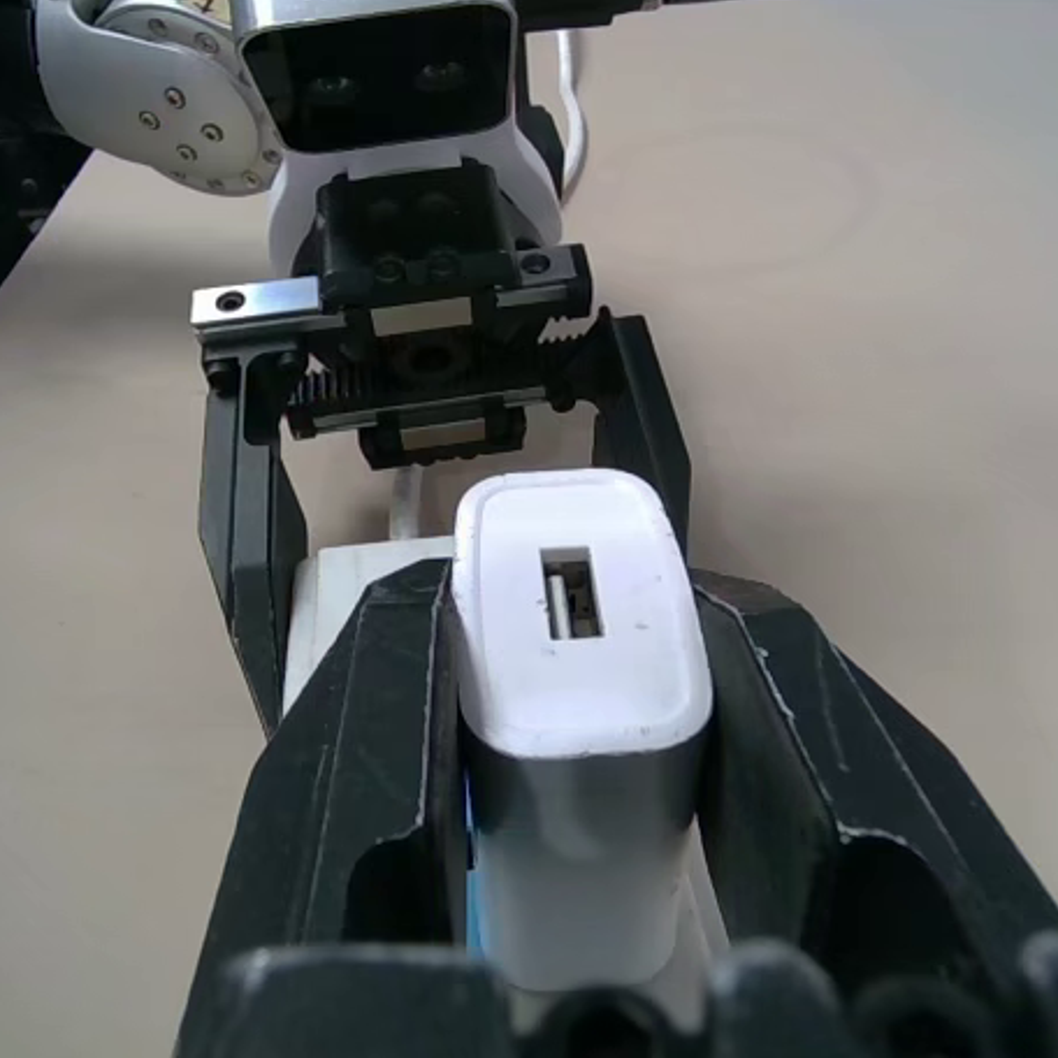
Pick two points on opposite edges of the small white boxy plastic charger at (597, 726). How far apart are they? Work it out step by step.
True size ≈ 2.0 cm
Edge pixels: (470, 737), (708, 717)
Size in the image = √((708 − 470)² + (737 − 717)²) = 239 px
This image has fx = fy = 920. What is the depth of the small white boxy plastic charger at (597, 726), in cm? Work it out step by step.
Distance from the camera = focal length × true size / size in the image = 920 × 2.0 / 239 = 7.7 cm
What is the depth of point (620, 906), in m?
0.090
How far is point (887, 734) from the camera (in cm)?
6.7
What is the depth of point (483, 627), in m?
0.082
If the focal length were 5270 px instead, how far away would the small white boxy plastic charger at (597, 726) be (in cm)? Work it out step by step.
Distance from the camera = focal length × true size / size in the image = 5270 × 2.0 / 239 = 44.1 cm
